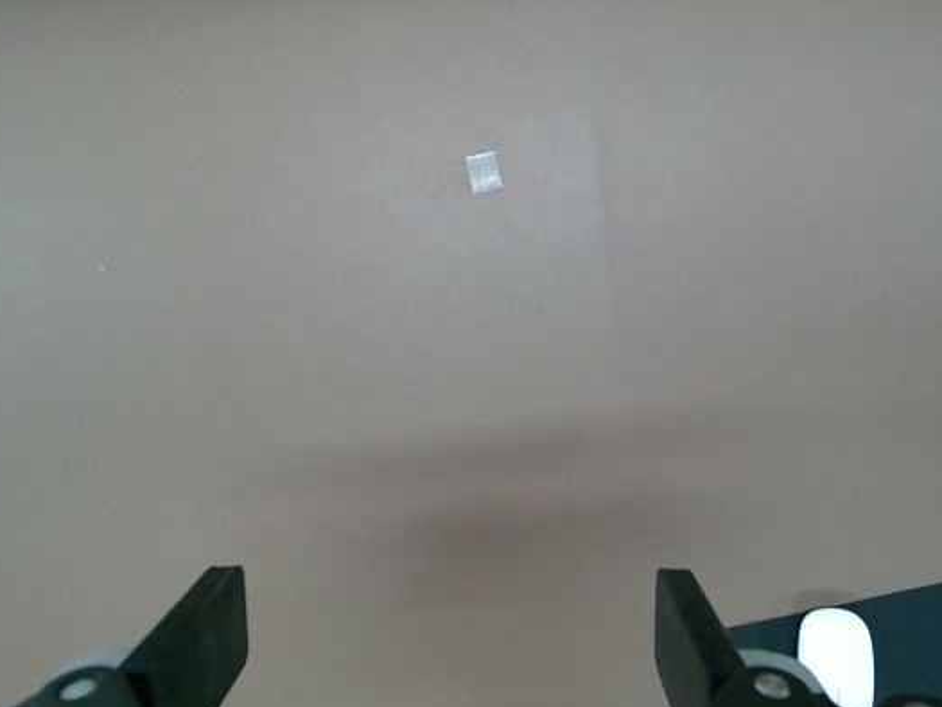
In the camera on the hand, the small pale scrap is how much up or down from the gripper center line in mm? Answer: 152 millimeters up
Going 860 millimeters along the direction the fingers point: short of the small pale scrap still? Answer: no
